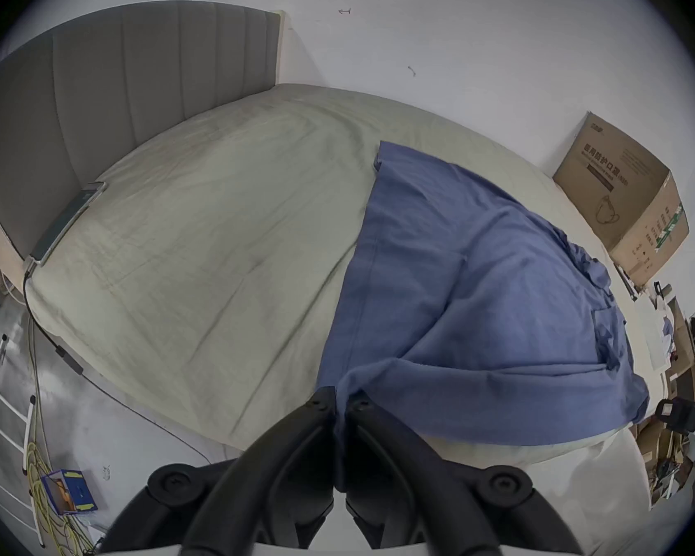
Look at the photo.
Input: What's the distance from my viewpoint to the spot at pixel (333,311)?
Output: Somewhere near 17.1 cm.
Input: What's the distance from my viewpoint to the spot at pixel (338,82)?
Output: Somewhere near 82.3 cm.
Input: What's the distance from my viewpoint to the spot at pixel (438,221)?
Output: Somewhere near 25.8 cm.
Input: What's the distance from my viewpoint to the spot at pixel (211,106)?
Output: Somewhere near 48.1 cm.
